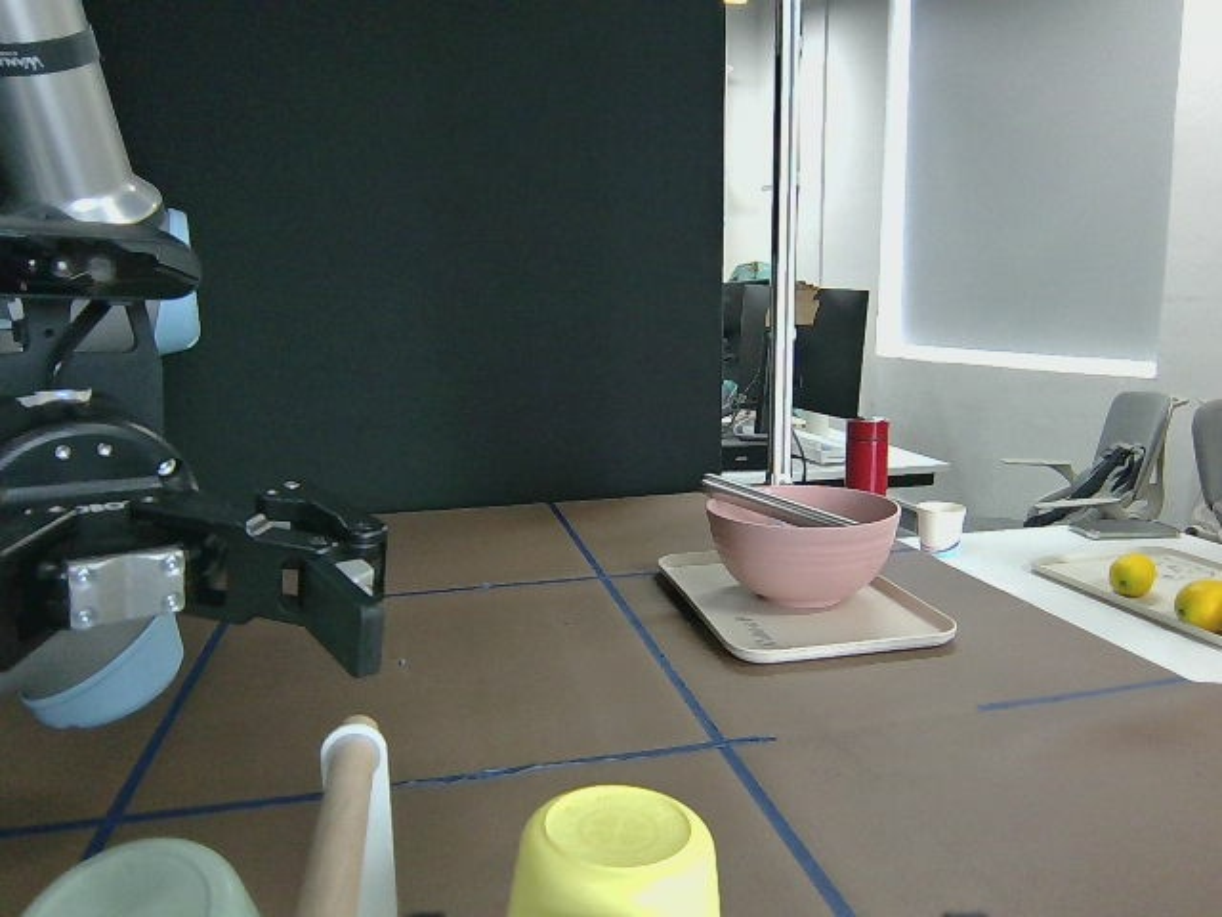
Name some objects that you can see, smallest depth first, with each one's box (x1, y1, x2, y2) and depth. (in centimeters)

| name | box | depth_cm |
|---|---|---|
| wooden rolling pin | [296, 716, 382, 917] | 21.6 |
| yellow cup | [508, 785, 720, 917] | 23.2 |
| light blue bowl | [23, 615, 183, 728] | 35.9 |
| pink bowl | [706, 485, 899, 609] | 83.8 |
| beige tray | [659, 552, 957, 663] | 86.1 |
| metal chopsticks | [703, 474, 857, 527] | 91.7 |
| yellow lemon | [1109, 552, 1157, 598] | 118.5 |
| beige tray | [1031, 546, 1222, 646] | 129.1 |
| white paper cup | [915, 501, 966, 552] | 135.4 |
| red can | [846, 418, 890, 495] | 135.6 |

